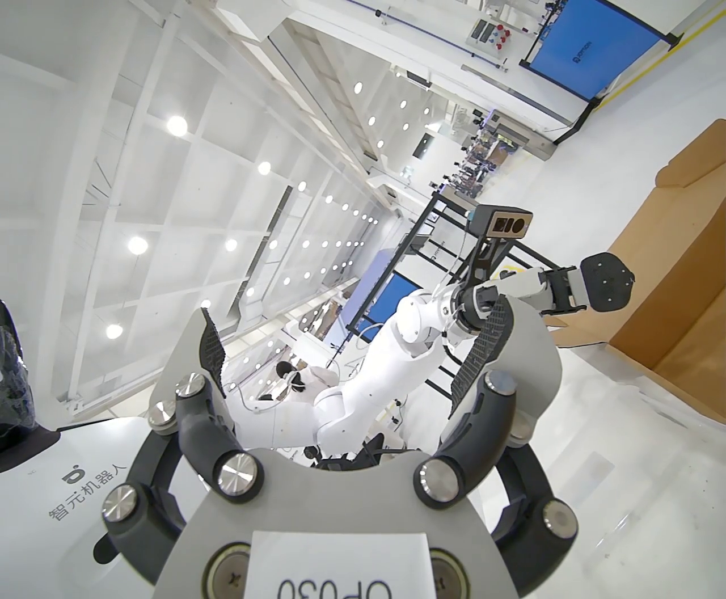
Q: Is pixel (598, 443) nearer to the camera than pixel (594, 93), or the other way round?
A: pixel (598, 443)
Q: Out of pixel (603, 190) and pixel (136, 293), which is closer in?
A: pixel (603, 190)
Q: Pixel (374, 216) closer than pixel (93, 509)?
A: No.
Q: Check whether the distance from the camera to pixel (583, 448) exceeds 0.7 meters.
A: No.
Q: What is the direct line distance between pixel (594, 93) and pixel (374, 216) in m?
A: 4.31
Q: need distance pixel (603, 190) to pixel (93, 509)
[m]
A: 3.07
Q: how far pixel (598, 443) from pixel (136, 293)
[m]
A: 4.72
